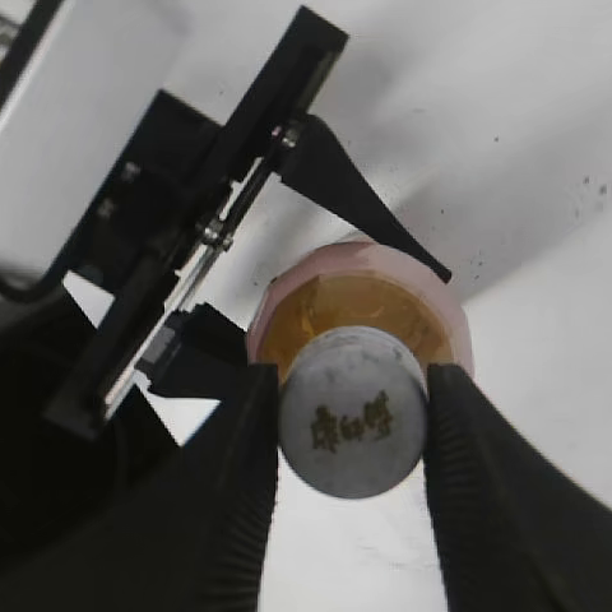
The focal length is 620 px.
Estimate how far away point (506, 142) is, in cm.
31.7
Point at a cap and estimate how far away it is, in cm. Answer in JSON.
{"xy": [351, 423], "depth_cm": 10.9}
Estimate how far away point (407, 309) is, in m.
0.15
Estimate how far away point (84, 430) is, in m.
0.20
